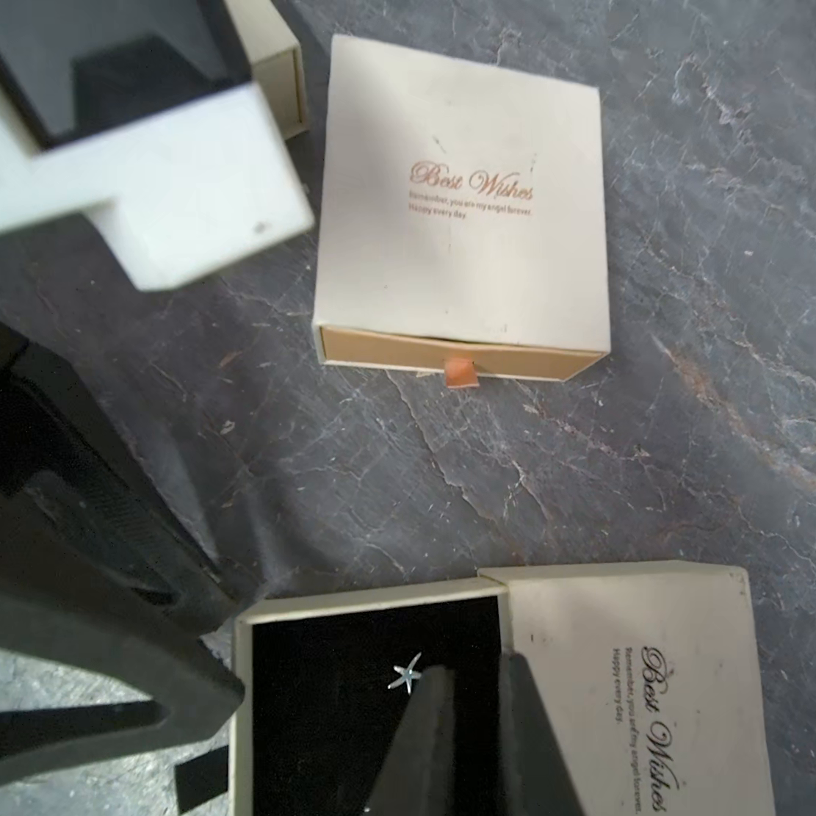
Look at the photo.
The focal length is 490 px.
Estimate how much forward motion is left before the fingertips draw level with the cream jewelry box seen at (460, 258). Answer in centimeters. Roughly 9.5 centimeters ahead of the tips.
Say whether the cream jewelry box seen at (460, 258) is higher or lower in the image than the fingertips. The cream jewelry box seen at (460, 258) is higher in the image.
